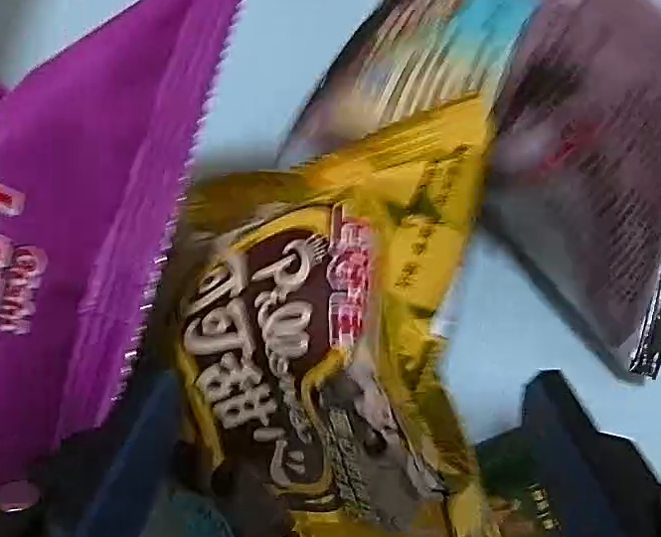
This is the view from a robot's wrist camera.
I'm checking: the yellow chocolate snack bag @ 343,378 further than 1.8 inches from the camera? Yes.
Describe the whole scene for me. Several shiny wrapped packages lie on a pale blue surface, including a yellow and brown one in the middle, a purple one on the left and a greyish maroon one on the right. Two dark gripper fingers reach in from the bottom of the view.
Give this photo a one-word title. Packets
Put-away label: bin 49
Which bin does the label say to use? Bin 49
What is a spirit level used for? It is used to check whether a surface is perfectly horizontal or vertical.
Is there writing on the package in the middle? Yes, there is.
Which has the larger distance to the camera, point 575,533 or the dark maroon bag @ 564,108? dark maroon bag @ 564,108
